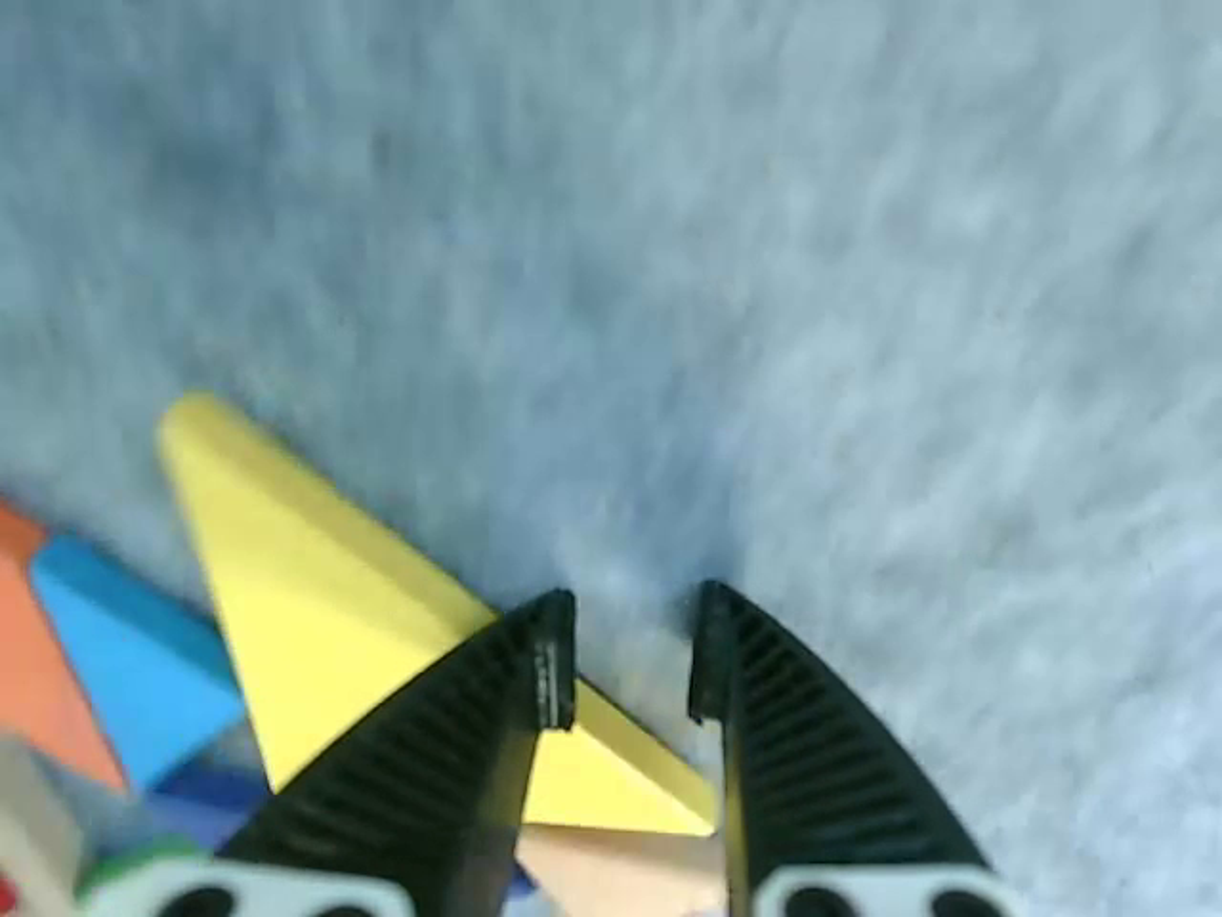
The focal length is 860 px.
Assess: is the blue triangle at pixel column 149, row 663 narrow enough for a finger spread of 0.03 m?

Yes

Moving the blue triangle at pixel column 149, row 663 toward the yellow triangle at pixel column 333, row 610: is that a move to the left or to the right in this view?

Right

